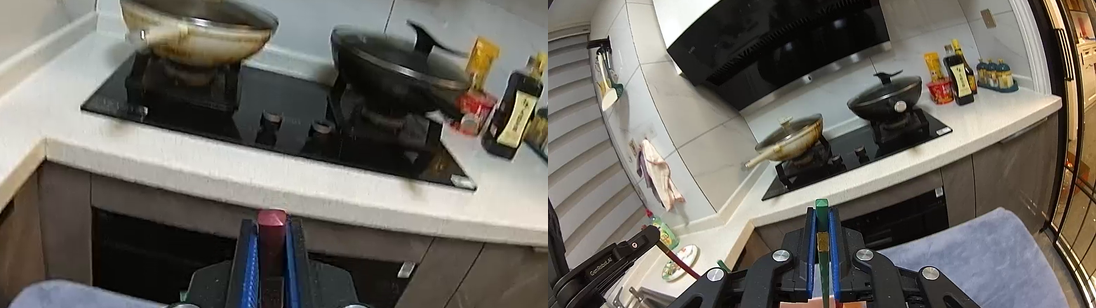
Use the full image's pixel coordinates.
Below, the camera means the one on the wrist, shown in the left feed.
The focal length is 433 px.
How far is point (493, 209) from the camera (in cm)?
73.4
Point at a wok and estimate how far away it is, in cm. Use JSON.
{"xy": [196, 25], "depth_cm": 70.9}
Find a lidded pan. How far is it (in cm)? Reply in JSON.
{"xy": [400, 67], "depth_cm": 77.3}
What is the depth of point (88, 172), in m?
0.636
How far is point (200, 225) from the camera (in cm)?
67.9
